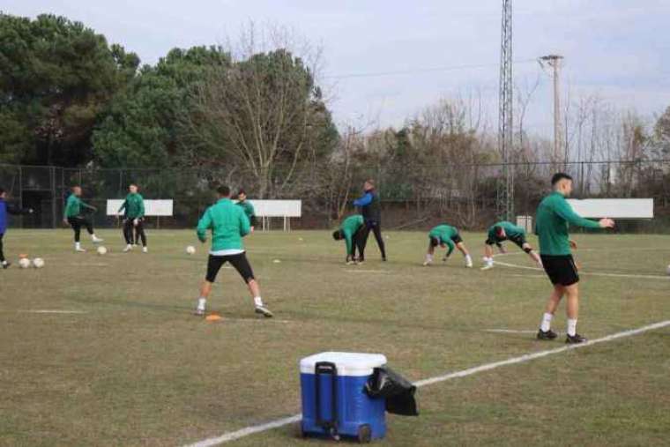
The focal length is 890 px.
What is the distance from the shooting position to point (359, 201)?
75.9 ft

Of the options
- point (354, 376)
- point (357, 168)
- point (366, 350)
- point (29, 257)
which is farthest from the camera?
point (357, 168)

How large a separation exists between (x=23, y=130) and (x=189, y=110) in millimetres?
10888

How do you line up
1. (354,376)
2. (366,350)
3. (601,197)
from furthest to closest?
(601,197) > (366,350) > (354,376)

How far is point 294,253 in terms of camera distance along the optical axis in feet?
91.9

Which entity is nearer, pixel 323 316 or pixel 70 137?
pixel 323 316

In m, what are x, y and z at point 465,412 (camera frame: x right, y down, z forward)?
(1.03, 1.49, 7.05)

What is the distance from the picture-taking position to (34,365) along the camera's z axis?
9.32 meters

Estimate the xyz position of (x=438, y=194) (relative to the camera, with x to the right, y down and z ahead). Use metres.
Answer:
(6.09, -1.71, 52.53)

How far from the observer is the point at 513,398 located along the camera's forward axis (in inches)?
297

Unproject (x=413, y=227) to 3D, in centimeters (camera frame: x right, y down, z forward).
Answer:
(454, 21, 5200)

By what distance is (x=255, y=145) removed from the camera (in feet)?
192

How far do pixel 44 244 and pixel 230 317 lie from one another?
22.3m

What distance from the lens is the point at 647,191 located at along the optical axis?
4706 cm

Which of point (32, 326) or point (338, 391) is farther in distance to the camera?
point (32, 326)

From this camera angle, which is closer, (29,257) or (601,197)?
(29,257)

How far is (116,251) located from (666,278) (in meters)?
17.3

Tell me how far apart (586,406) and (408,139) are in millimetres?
56454

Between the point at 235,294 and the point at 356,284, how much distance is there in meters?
2.76

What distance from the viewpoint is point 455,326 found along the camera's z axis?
39.1 ft

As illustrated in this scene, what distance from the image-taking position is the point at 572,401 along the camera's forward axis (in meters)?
7.38

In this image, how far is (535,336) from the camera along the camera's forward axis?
10.9m

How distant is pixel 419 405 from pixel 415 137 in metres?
56.2
